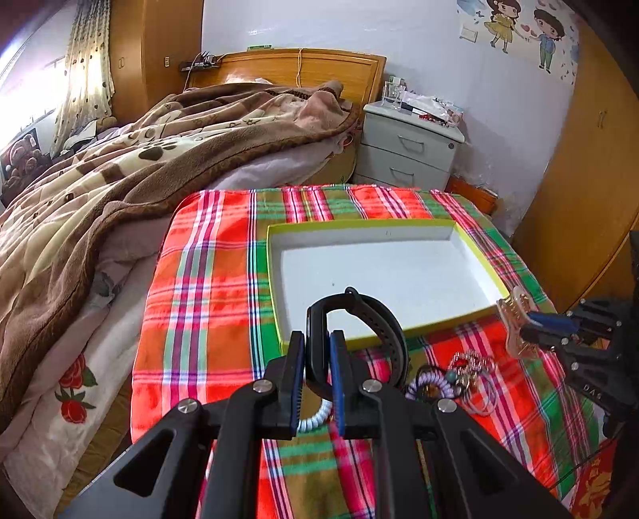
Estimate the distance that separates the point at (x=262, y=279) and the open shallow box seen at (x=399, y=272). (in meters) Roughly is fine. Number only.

0.16

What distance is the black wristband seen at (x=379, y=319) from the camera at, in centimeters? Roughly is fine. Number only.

13

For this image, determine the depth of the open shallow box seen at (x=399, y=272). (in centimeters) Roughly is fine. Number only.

29

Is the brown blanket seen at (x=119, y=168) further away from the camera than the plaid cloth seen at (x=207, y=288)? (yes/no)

yes

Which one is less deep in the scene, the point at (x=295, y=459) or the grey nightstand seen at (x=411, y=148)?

point at (x=295, y=459)

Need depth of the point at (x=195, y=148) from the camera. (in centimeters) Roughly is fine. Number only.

44

